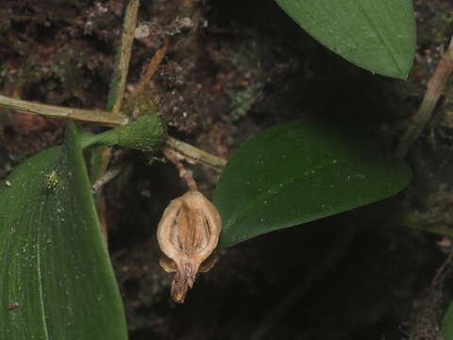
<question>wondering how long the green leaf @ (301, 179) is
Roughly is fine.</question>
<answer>3 cm</answer>
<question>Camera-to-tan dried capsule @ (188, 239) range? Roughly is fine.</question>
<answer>11 cm</answer>
